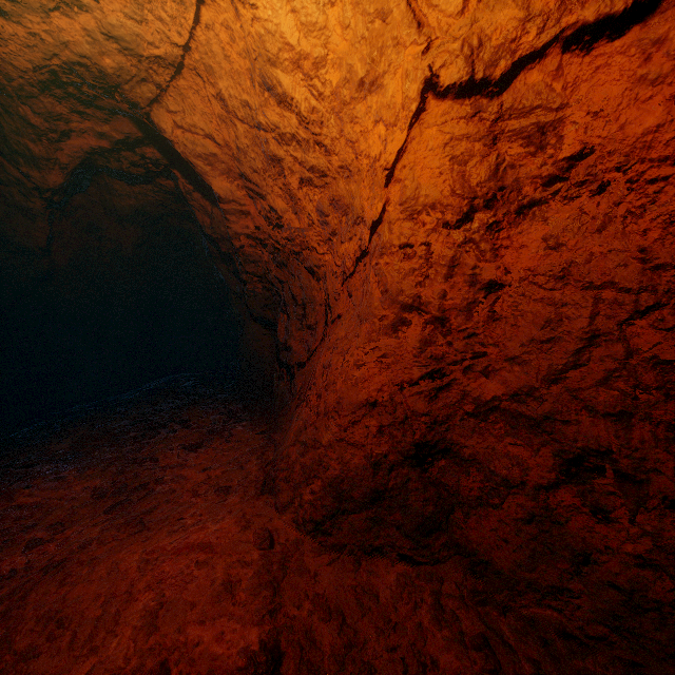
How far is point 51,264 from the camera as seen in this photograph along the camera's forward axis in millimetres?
4973

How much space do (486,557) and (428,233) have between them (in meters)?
1.77

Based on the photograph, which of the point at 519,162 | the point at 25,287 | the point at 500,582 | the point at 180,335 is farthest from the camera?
the point at 180,335

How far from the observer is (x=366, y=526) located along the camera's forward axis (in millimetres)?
1883

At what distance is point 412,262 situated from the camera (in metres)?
2.10

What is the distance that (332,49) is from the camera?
8.27 ft

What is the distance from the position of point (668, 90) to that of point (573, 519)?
1.69 m

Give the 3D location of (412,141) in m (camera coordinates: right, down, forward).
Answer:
(0.45, -1.18, 2.03)

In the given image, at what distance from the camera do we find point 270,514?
217 cm

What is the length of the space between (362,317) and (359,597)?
162cm

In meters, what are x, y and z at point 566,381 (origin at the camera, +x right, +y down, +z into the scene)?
(1.07, 0.20, 1.58)

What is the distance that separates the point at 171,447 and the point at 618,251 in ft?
12.4

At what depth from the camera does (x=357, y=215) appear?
2822 mm

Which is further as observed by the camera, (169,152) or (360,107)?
(169,152)

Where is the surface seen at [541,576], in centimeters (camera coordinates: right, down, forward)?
(91, 106, 150)

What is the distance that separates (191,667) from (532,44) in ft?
10.2

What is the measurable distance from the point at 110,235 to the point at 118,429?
3285mm

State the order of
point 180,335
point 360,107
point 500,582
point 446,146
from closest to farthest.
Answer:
point 500,582 < point 446,146 < point 360,107 < point 180,335

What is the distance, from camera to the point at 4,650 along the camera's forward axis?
4.83 ft

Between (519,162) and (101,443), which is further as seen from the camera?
(101,443)

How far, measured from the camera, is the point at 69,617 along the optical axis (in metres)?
1.57

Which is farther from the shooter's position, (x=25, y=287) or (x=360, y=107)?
(x=25, y=287)

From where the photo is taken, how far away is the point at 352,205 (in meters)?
2.92
